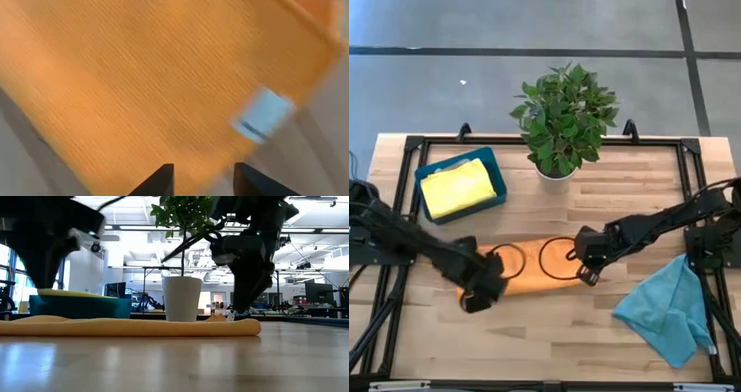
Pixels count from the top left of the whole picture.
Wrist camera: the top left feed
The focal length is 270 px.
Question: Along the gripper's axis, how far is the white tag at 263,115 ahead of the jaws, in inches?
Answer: About 1.5 in.

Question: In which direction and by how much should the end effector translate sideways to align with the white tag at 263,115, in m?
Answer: 0.033 m to the right.

